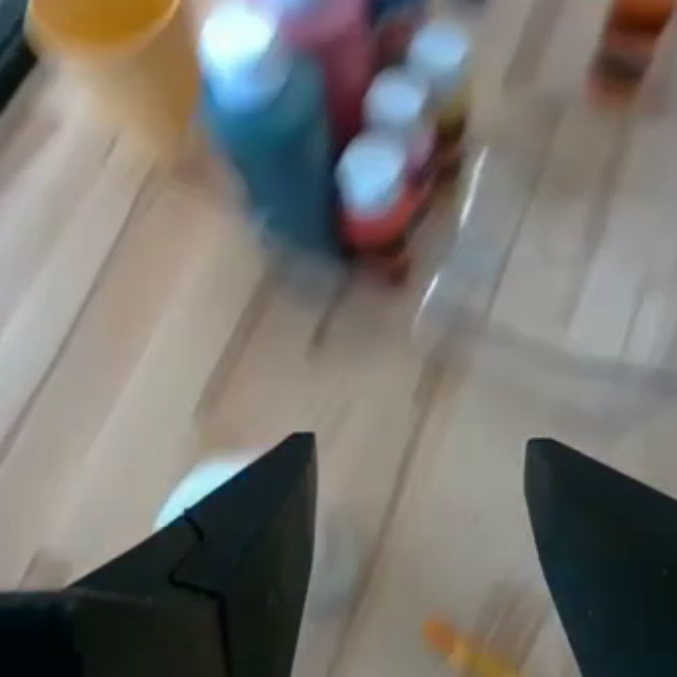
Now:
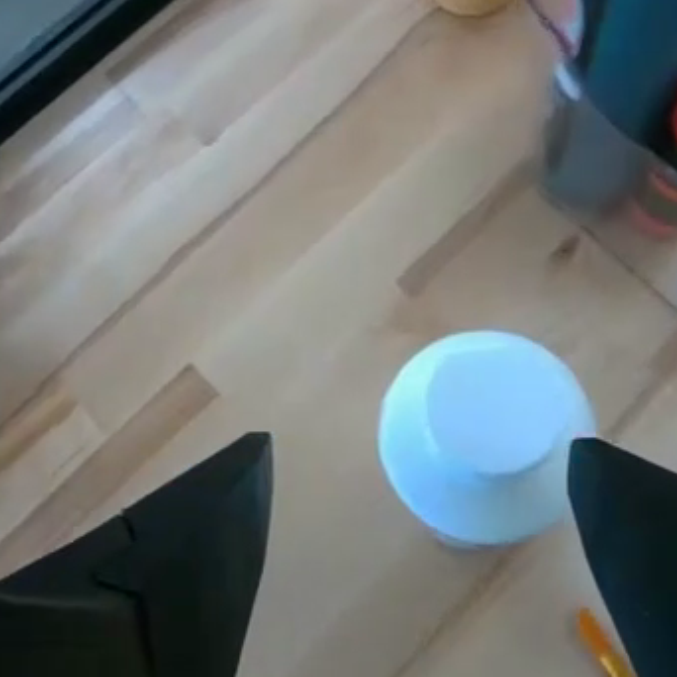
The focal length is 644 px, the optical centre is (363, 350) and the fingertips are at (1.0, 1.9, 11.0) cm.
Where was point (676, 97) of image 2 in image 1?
[338, 211]
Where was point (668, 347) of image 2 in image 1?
[422, 384]
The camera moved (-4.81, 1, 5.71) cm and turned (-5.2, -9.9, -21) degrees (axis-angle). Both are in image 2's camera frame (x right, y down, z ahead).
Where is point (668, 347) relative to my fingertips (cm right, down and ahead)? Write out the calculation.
In image 1: (422, 384)
Lens distortion: small
With the camera's turn undone = (422, 384) rotated by (5.2, 9.9, 21) degrees = (528, 367)
Shift in x = 528 - 668 = -140 px
Pixels from centre = 528 - 363 = 165 px
Depth = (focal length * move right - pixels from centre * move ahead) / shift = (644 * (-4.81) - 165 * 5.71) / (-140) = (-3097.64 - 942.15) / (-140) = -4039.79 / (-140) = 28.9 cm
Right of the camera = (x - centre x) * depth / focal length = (668 - 363) * 28.9 / 644 = 13.7 cm
Down from the camera = (y - centre y) * depth / focal length = (347 - 350) * 28.9 / 644 = -0.1 cm
From the fingertips = (right, down, depth) - fingertips = (13.7, -0.1, 28.9) - (1.0, 1.9, 11.0) = (12.7, -2.0, 17.9) cm
Is that point where the fingertips would close? no
